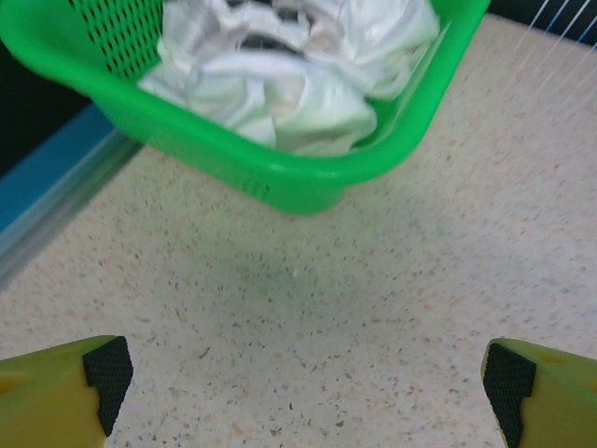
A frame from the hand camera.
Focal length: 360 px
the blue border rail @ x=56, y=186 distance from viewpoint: 26.7 centimetres
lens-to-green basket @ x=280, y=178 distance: 17.4 centimetres
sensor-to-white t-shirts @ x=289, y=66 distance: 21.2 centimetres
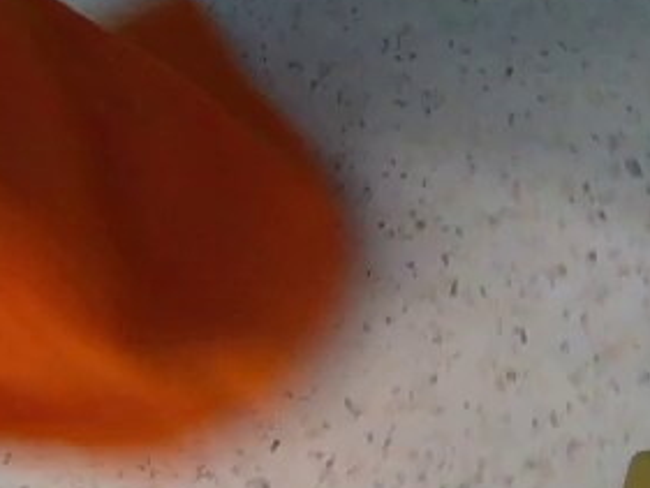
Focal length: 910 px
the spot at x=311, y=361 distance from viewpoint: 26.6 centimetres
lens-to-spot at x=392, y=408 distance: 25.3 centimetres
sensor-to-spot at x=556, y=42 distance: 25.3 centimetres
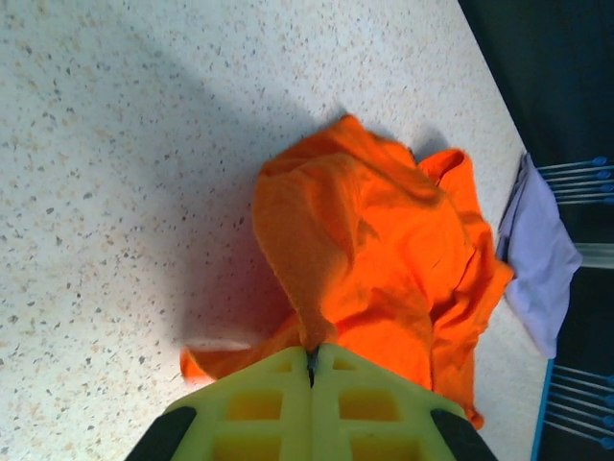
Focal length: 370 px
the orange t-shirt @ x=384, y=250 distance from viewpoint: 31.3 centimetres
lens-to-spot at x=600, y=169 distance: 62.4 centimetres
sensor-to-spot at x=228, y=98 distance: 25.1 centimetres
